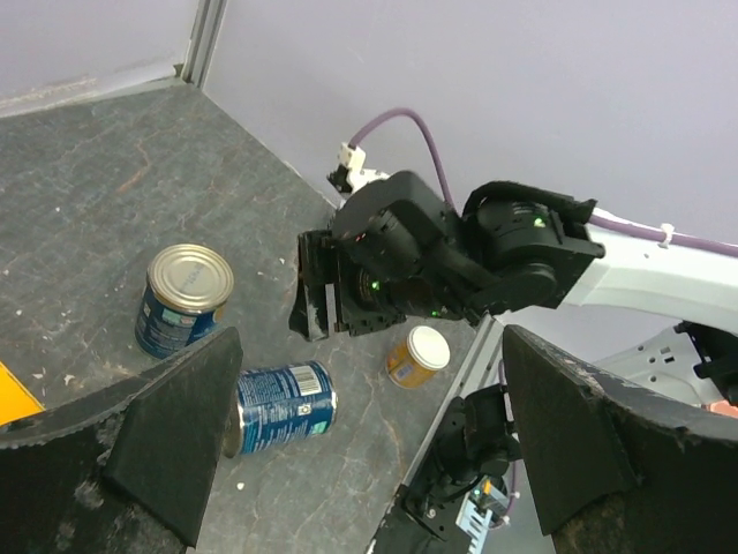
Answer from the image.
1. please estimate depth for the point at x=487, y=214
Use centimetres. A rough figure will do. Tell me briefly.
Maybe 31 centimeters.
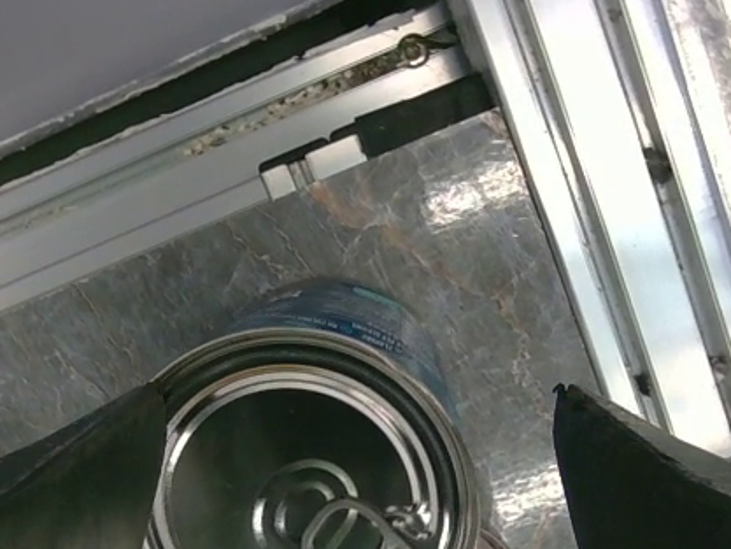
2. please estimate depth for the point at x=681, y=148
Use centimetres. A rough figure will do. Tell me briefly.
Maybe 24 centimeters.
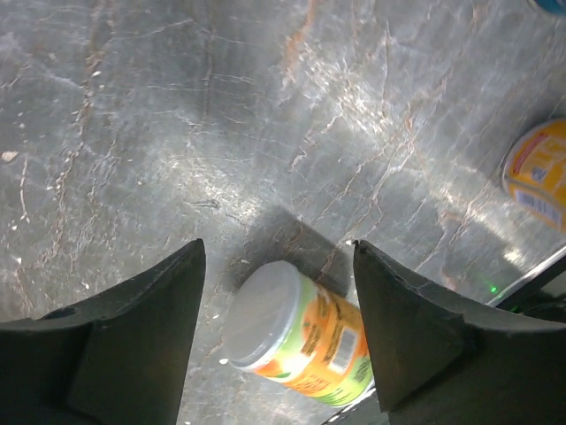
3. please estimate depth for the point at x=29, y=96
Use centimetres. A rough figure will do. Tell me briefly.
Maybe 19 centimeters.
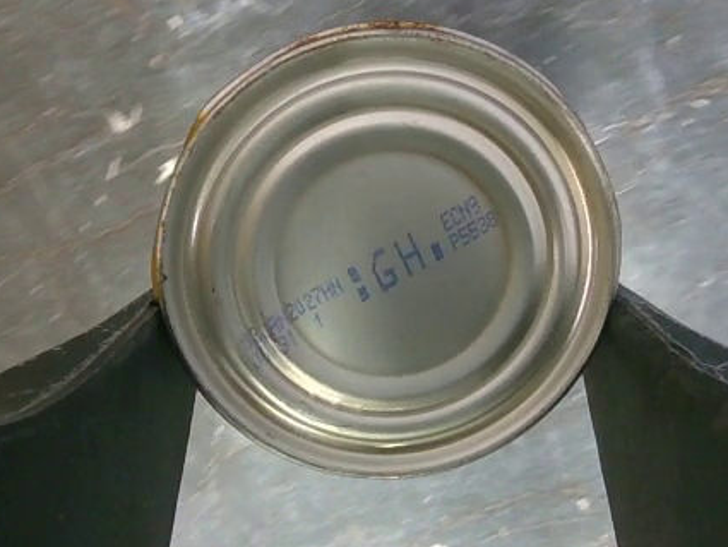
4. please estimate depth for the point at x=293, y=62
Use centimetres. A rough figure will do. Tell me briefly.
Maybe 11 centimeters.
